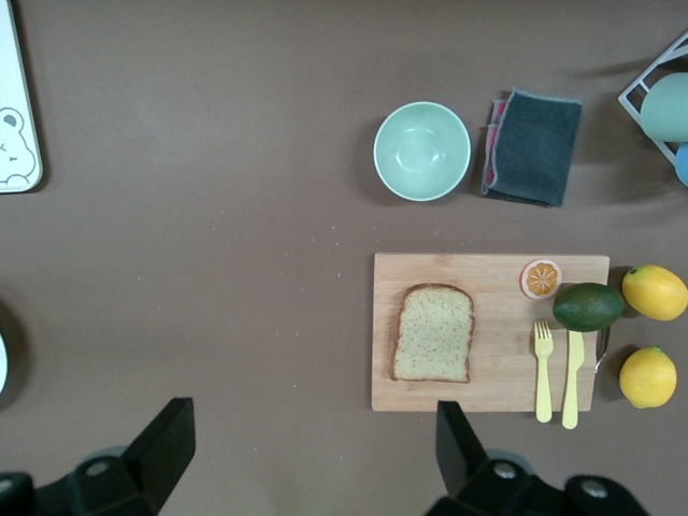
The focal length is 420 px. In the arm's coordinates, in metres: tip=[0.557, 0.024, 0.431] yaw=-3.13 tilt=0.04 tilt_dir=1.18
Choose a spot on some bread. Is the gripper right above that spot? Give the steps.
Bread: at (435, 317)
Where the gripper would land: (341, 254)
Error right in the picture: about 0.130 m
Error up in the picture: about -0.085 m
Picture right, in the arm's axes = (cos(yaw), sin(yaw)) = (cos(-3.13), sin(-3.13)) = (-1.000, -0.012)
Picture up, in the arm's axes = (-sin(yaw), cos(yaw)) = (0.012, -1.000)
Move = error right * picture right + error up * picture up = 0.130 * (-1.000, -0.012) + (-0.085) * (0.012, -1.000) = (-0.131, 0.083) m
Target = tip + move = (0.557, 0.024) + (-0.131, 0.083) = (0.426, 0.107) m
Distance to move = sqrt((-0.131)^2 + 0.083^2) = 0.155 m
Lined up (within 0.02 m)? 0.155 >= 0.02, so no
